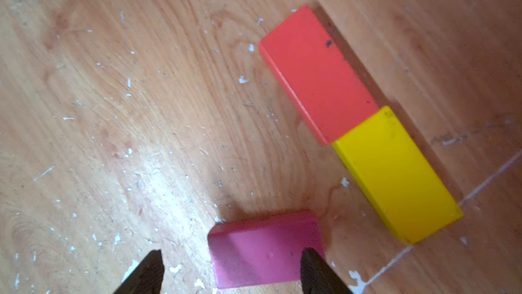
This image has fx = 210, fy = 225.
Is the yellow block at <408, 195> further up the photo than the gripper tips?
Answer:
Yes.
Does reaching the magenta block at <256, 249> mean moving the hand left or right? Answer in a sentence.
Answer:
Relative to my fingers, the magenta block at <256, 249> is on my right.
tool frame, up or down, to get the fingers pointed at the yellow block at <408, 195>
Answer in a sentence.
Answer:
For pointing at the yellow block at <408, 195>, the required vertical shift in the tool frame is up.
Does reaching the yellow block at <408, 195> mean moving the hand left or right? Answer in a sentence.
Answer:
Relative to my fingers, the yellow block at <408, 195> is on my right.
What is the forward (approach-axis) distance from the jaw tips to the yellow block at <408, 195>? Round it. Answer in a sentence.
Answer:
Measured along the approach axis, the fingertips are short of the yellow block at <408, 195> by 0.02 metres.
